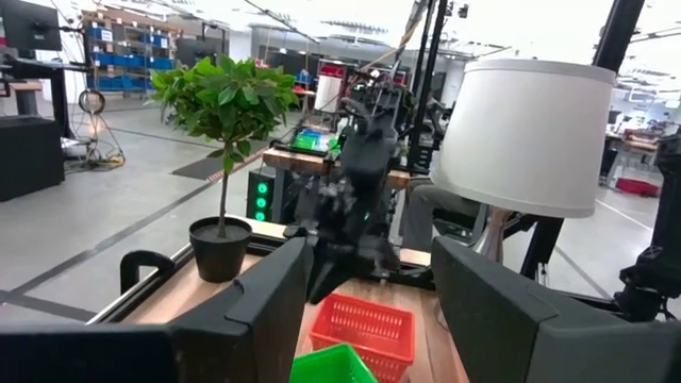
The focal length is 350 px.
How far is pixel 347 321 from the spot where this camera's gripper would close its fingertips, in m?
0.52

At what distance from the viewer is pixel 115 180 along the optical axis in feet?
11.20

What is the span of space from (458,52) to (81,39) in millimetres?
4607

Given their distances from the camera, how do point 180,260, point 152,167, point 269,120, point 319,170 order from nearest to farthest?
point 269,120, point 180,260, point 319,170, point 152,167

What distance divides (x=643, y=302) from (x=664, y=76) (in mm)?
5960

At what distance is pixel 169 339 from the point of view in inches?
1.31

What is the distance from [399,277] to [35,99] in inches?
160.63

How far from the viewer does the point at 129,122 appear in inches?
214.63

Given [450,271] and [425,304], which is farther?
[425,304]

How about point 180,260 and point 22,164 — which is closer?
point 180,260

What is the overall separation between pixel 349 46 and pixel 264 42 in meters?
1.31

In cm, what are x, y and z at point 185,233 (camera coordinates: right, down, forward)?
(-119.7, 29.8, 261.6)

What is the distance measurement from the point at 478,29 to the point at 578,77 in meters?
4.89

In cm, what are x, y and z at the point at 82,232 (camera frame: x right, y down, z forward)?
(-184.3, 27.0, 241.3)

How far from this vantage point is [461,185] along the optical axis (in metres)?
0.53

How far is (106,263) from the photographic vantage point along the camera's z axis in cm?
211.6

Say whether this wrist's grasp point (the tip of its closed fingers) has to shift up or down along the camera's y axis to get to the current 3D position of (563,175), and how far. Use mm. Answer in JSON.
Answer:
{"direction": "up", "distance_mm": 46}

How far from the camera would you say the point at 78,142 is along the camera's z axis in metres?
3.66

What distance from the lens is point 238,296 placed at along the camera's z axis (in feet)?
0.22

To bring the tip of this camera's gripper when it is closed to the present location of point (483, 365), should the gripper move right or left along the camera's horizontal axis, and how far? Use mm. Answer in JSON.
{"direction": "right", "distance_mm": 21}

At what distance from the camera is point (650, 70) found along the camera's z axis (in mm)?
4808

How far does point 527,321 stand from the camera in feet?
0.20

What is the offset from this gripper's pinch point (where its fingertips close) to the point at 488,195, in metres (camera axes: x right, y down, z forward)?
(0.203, -0.018, 0.392)

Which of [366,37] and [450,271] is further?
[366,37]

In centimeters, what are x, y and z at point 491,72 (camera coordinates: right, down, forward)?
(21.8, -17.9, 50.3)

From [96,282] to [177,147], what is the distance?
3325 mm

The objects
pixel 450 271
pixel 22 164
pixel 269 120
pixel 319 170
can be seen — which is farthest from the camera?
pixel 22 164
